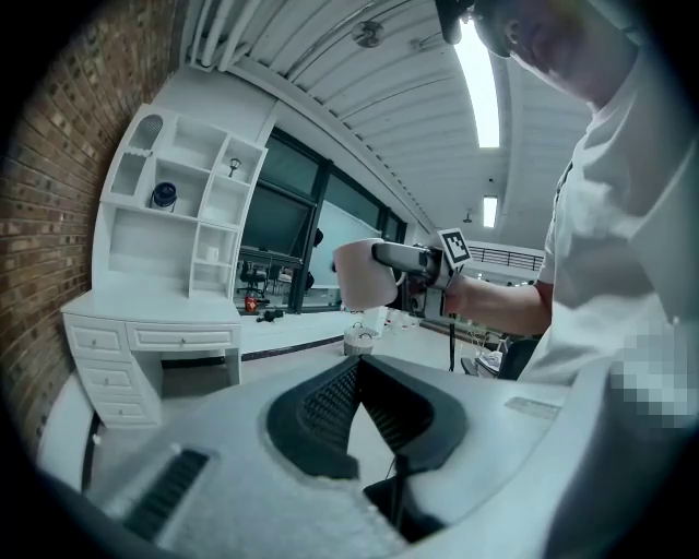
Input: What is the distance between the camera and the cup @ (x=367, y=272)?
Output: about 0.2m
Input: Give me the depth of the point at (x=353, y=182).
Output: about 2.6m
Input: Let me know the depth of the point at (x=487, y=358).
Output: about 1.4m
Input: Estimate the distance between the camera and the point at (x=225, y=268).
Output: about 1.2m
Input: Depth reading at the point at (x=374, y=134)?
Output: about 1.8m
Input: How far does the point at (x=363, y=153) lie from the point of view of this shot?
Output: about 2.0m
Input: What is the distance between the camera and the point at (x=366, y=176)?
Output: about 2.4m
